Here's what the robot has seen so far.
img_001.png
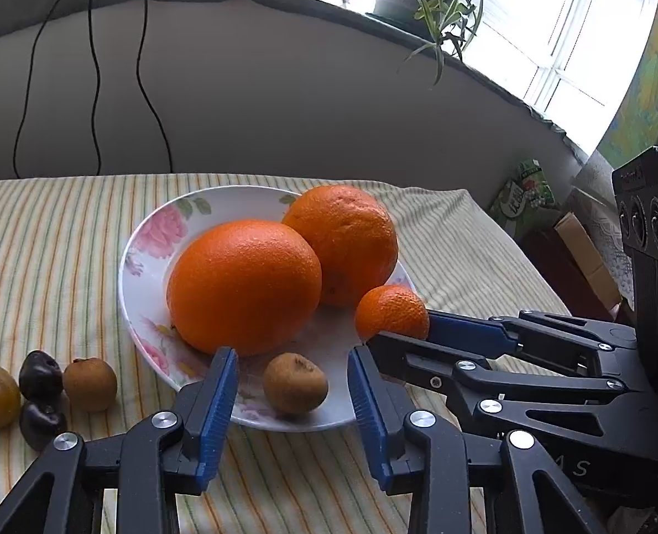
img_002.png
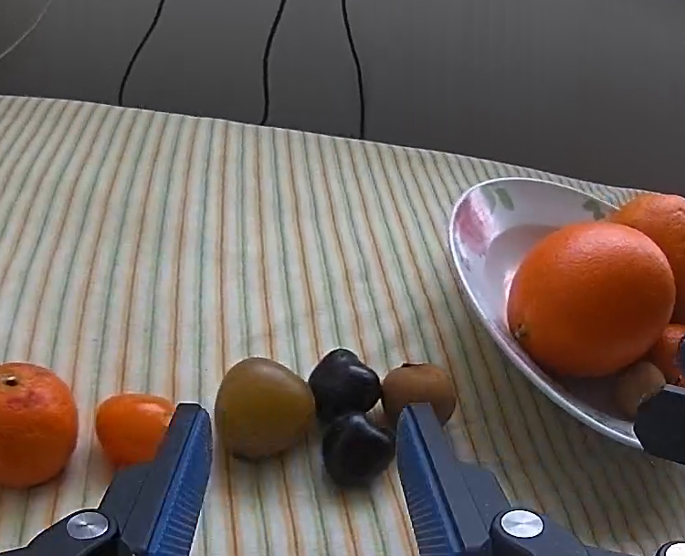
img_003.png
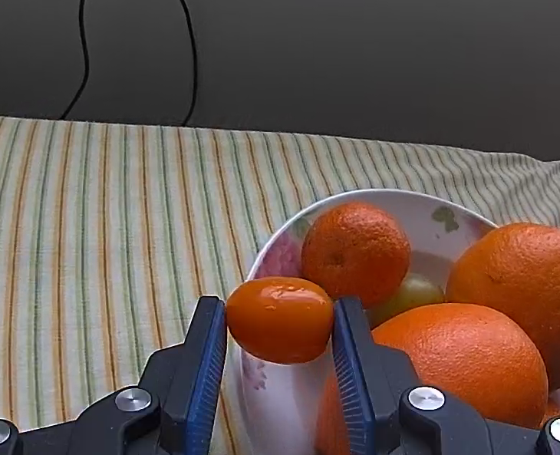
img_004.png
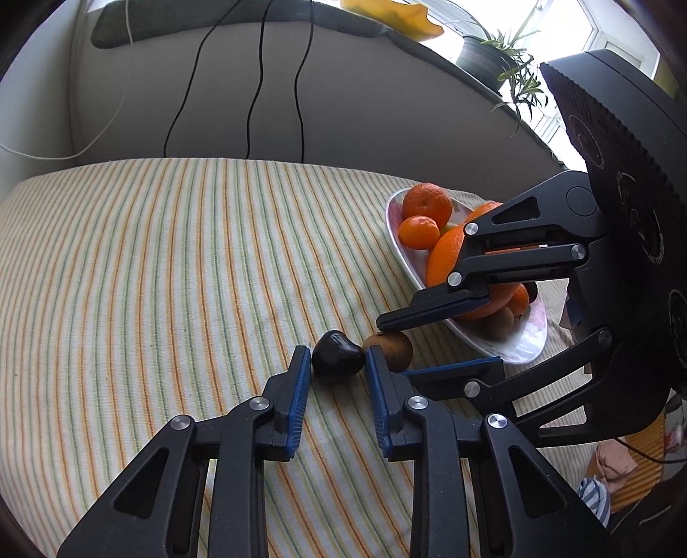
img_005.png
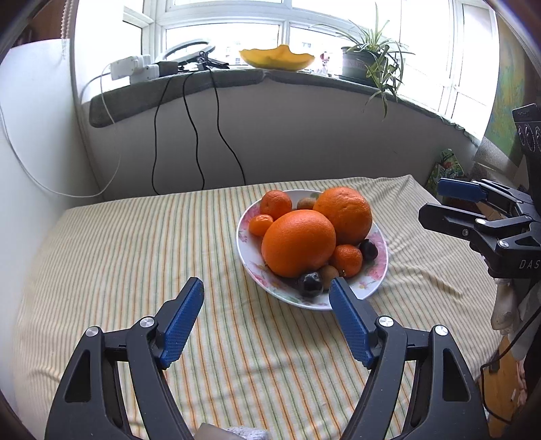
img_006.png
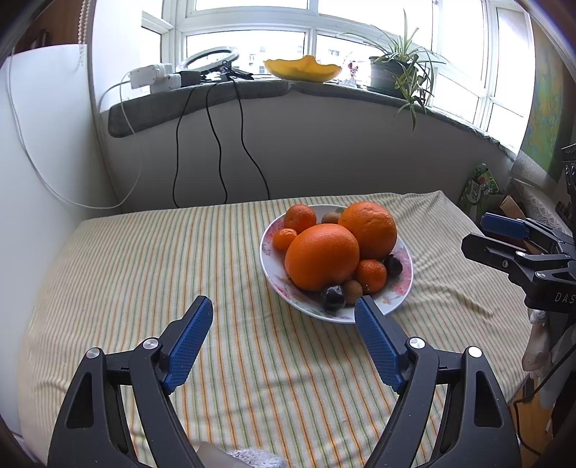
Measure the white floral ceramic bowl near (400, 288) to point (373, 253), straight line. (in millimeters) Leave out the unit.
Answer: 49
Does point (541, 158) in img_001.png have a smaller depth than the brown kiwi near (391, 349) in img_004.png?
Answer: No.
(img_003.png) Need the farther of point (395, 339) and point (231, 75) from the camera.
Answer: point (231, 75)
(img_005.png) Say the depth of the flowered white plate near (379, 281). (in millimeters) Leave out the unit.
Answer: 186
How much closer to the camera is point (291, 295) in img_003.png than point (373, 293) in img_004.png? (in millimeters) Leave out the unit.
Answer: 56
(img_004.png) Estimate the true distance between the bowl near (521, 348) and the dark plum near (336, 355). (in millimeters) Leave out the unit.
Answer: 147
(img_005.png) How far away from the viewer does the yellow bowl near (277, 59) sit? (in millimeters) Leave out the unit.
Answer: 353
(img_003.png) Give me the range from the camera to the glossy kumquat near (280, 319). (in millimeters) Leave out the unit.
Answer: 118
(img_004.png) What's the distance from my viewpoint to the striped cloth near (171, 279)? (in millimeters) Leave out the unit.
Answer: 130
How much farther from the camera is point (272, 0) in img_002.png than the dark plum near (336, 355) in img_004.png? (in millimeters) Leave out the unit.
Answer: 307
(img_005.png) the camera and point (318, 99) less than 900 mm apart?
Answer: Yes.
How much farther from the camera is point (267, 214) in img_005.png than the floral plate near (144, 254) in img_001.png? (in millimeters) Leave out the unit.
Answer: 75
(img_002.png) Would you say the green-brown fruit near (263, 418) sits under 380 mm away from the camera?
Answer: Yes.
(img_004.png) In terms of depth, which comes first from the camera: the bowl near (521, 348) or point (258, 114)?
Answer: bowl near (521, 348)
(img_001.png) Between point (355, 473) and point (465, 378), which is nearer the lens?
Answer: point (465, 378)
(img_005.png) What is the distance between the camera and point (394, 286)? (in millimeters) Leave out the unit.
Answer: 213
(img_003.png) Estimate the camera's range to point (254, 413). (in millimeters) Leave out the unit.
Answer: 132
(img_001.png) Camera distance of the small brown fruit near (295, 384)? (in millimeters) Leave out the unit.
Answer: 128
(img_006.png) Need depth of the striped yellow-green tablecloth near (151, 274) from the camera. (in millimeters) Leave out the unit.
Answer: 244
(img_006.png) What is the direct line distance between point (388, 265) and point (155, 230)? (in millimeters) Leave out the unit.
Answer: 330
